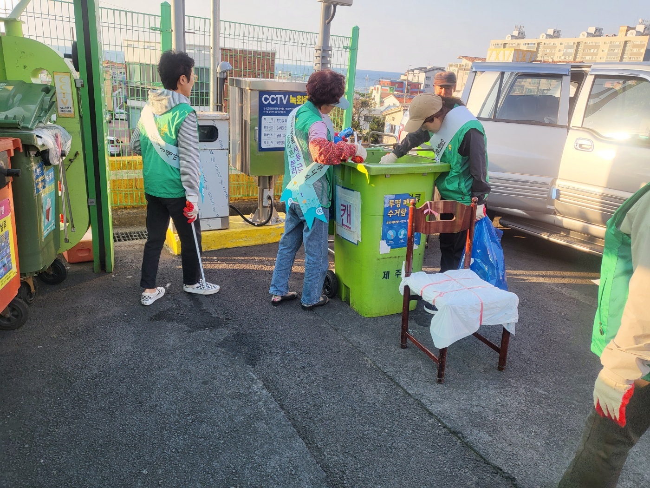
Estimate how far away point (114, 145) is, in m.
5.441
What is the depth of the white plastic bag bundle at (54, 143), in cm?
339.1
